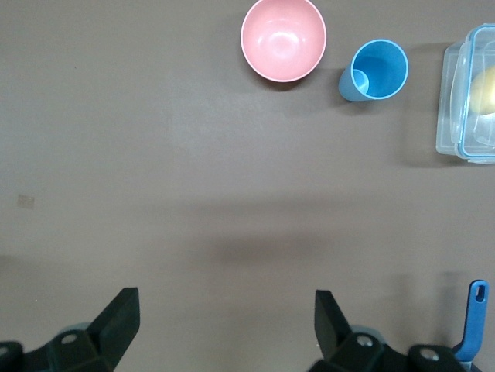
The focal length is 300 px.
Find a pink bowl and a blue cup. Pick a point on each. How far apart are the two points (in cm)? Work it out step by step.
Pink bowl: at (284, 31), depth ≈ 50.6 cm
Blue cup: at (377, 71), depth ≈ 49.4 cm
Offset across the image ≈ 16.9 cm
Depth offset = 50.6 - 49.4 = 1.2 cm
Distance = √(offset across the image² + depth offset²) = √(16.9² + 1.2²) = 16.9 cm
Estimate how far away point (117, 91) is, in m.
0.529
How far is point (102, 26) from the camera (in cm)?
51.5
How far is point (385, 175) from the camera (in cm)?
55.3
